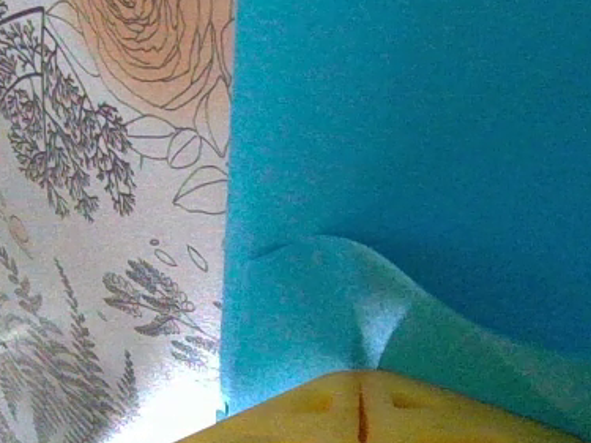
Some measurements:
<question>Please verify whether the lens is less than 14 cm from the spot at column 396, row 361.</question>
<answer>Yes.</answer>
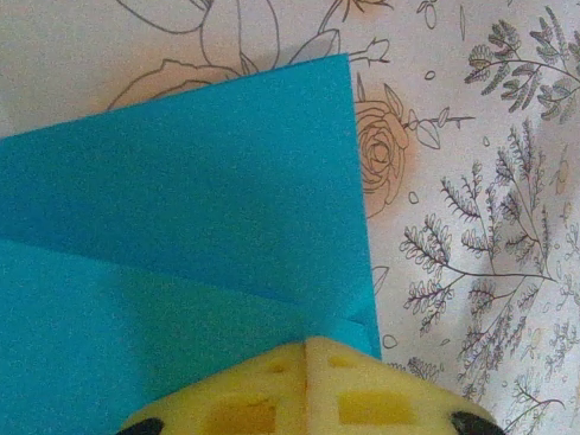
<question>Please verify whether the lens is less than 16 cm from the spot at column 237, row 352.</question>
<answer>Yes.</answer>
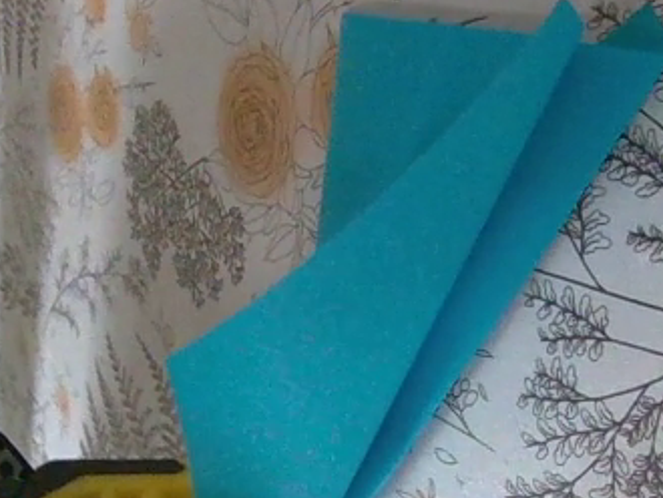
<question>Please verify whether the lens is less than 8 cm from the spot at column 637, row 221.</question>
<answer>No.</answer>
